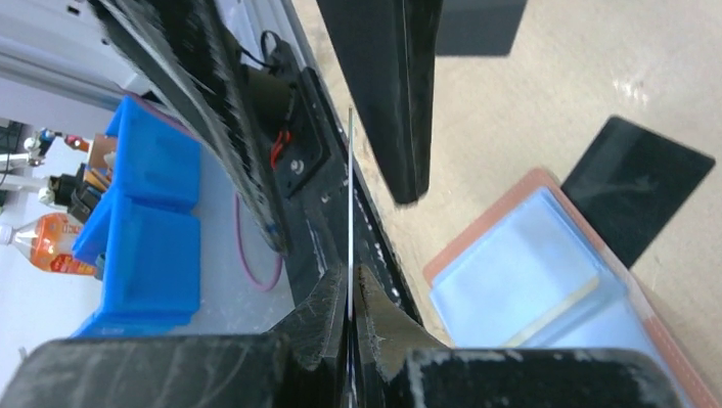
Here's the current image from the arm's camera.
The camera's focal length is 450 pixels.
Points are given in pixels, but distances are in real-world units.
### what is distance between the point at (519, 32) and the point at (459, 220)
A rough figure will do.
127 millimetres

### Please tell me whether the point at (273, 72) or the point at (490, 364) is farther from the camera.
the point at (273, 72)

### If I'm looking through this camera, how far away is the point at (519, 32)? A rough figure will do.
285 millimetres

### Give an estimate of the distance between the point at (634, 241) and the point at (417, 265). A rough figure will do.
138 millimetres

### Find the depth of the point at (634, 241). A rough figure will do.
212 millimetres

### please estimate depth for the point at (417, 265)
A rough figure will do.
312 millimetres

